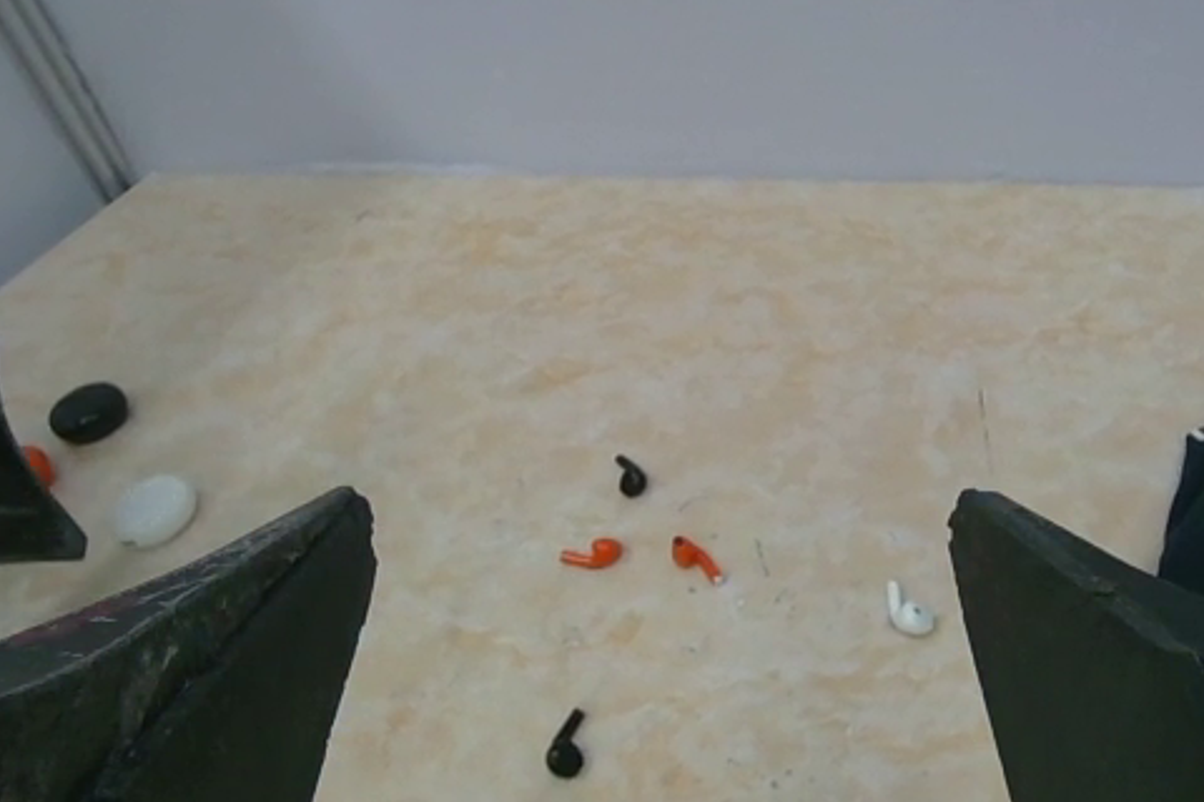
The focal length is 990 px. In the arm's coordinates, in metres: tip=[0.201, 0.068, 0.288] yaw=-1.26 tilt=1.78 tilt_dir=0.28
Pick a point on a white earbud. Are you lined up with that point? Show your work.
White earbud: pixel (906, 615)
Where the gripper would land, going straight down: below the picture
Error right in the picture ≈ 0.064 m
Error up in the picture ≈ 0.180 m
Picture right, in the arm's axes = (cos(yaw), sin(yaw)) = (cos(-1.26), sin(-1.26)) = (0.306, -0.952)
Picture up, in the arm's axes = (-sin(yaw), cos(yaw)) = (0.952, 0.306)
Move = error right × picture right + error up × picture up = 0.064 × (0.306, -0.952) + 0.180 × (0.952, 0.306) = (0.191, -0.006) m
Goal = tip + move = (0.201, 0.068) + (0.191, -0.006) = (0.392, 0.062) m
Distance to move = √(0.191² + (-0.006)²) = 0.191 m
Lined up (within 0.02 m)? 0.191 ≥ 0.02, so no
